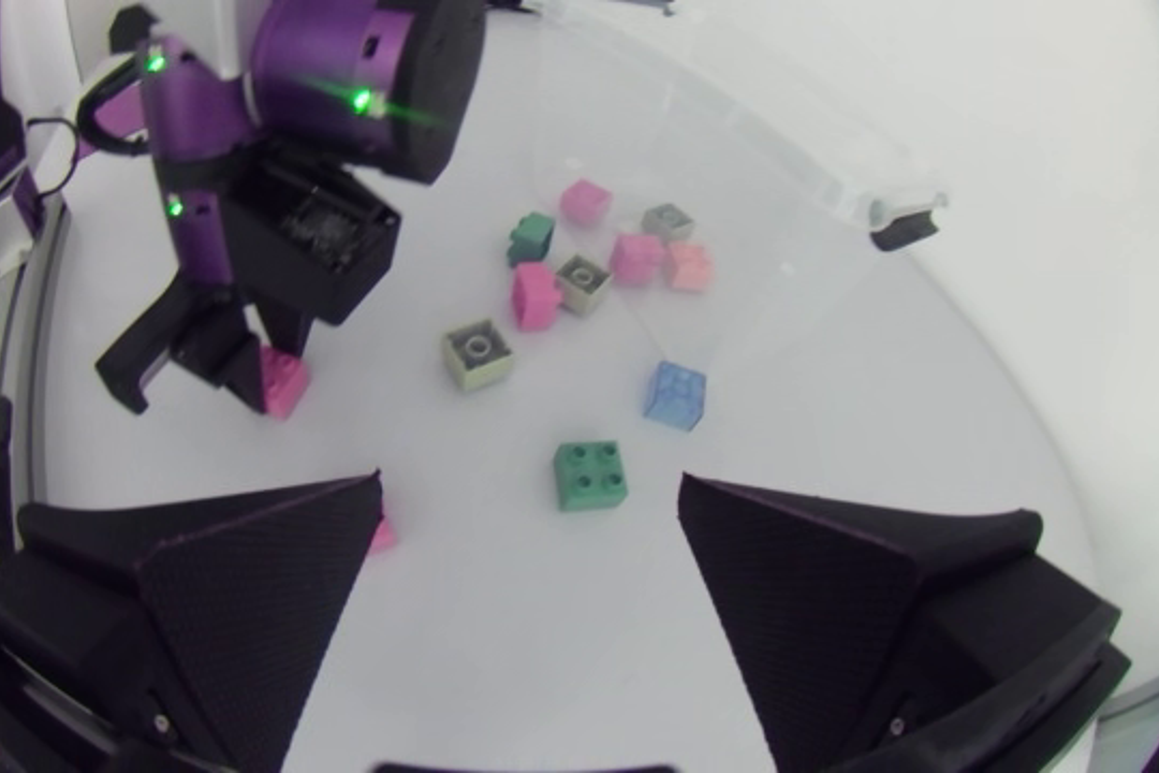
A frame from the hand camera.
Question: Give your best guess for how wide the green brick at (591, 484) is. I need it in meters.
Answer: 0.033 m

